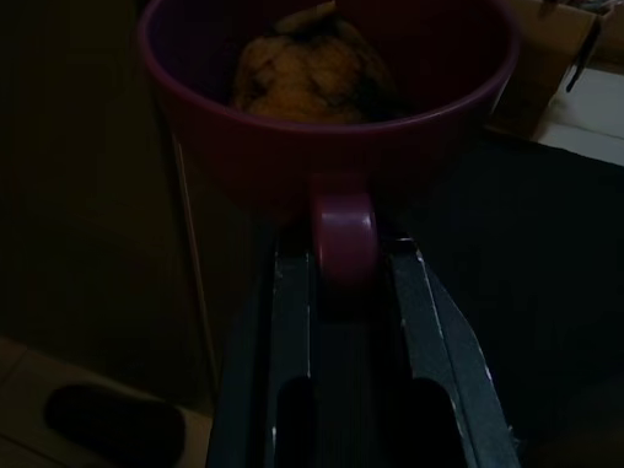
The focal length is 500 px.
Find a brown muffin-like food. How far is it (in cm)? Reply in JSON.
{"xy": [310, 69], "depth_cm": 14.2}
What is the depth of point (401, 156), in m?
0.097
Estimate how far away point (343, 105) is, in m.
0.139
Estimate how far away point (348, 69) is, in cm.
14.5
